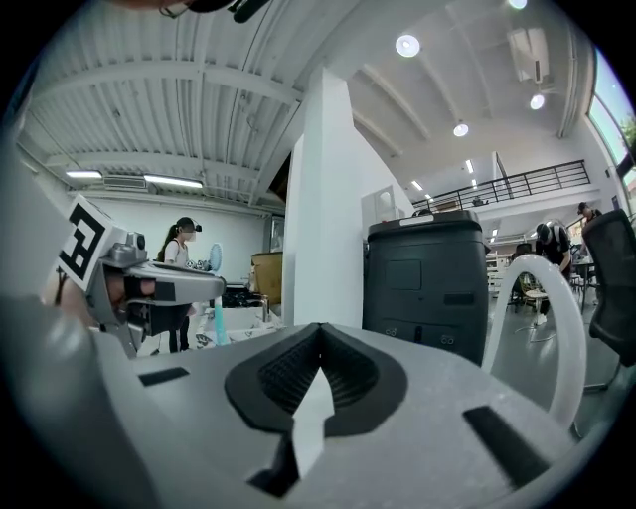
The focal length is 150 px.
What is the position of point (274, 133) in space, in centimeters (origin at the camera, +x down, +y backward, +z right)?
(-162.6, -172.4, -61.0)

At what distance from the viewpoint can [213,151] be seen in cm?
193.2

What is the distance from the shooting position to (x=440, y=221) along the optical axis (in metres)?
0.452

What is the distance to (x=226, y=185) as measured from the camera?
300.1 centimetres

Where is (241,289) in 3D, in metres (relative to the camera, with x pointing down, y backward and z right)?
(0.412, -1.465, -0.816)

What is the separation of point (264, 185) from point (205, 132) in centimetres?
140.1

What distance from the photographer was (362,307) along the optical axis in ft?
2.115

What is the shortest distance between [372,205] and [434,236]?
160.5cm

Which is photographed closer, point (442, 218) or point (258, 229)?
point (442, 218)

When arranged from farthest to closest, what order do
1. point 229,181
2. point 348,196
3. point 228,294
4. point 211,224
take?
point 211,224 > point 229,181 > point 228,294 > point 348,196

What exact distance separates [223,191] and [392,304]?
4.108 m

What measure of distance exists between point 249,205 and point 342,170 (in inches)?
135.49

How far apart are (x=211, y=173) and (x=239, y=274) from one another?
2.385 meters

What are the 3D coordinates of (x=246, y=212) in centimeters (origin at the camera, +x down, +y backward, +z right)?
(-100.2, -359.9, -185.8)

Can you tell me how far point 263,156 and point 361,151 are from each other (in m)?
1.674

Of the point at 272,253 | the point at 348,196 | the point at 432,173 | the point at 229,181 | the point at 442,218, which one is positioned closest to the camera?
the point at 442,218

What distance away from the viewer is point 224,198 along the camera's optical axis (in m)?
3.475

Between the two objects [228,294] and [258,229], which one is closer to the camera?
[228,294]

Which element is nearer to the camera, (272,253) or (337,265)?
(337,265)

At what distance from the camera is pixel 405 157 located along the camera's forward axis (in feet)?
16.442

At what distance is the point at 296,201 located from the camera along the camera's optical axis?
1608 millimetres

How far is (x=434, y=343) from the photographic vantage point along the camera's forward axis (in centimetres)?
44.7

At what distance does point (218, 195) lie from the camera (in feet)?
11.052
